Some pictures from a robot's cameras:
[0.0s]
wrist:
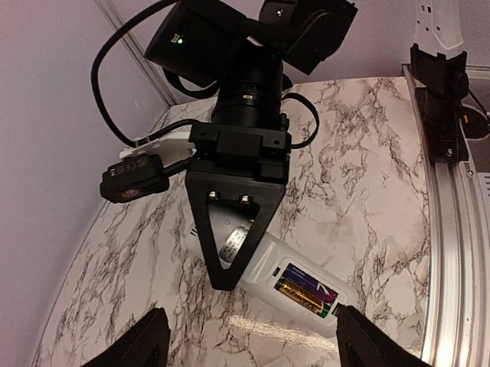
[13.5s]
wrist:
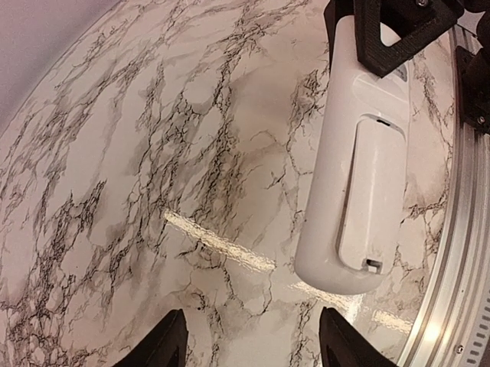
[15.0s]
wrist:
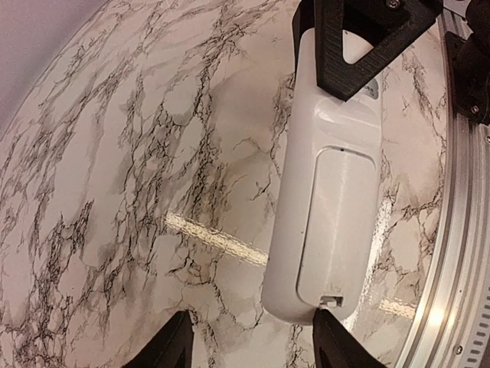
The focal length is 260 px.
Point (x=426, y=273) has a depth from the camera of 21.7 cm.
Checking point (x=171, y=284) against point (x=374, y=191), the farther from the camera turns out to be point (x=171, y=284).
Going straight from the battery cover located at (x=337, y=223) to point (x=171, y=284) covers 20.1 cm.
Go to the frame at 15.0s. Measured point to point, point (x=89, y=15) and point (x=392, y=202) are 69.2 cm apart.
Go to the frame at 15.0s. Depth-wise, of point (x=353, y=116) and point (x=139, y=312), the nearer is point (x=353, y=116).
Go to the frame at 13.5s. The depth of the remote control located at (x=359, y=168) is 9.3 cm.
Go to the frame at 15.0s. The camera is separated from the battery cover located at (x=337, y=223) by 9.3 cm.
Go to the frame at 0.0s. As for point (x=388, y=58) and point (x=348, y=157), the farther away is point (x=388, y=58).
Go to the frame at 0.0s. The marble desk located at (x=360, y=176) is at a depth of 37.4 cm.
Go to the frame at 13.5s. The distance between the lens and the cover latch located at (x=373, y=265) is 8.8 cm.
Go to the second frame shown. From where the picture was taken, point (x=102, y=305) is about 23.2 cm away.
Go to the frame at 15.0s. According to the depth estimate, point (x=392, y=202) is 24.4 cm from the camera.
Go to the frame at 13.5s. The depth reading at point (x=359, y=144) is 9.4 cm.
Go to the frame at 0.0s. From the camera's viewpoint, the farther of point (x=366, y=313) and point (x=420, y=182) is point (x=420, y=182).
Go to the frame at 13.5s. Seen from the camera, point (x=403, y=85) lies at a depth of 10.3 cm.
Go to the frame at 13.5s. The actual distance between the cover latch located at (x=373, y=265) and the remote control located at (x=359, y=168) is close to 3.7 cm.
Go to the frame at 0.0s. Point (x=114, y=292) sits 42.0 cm from the camera.
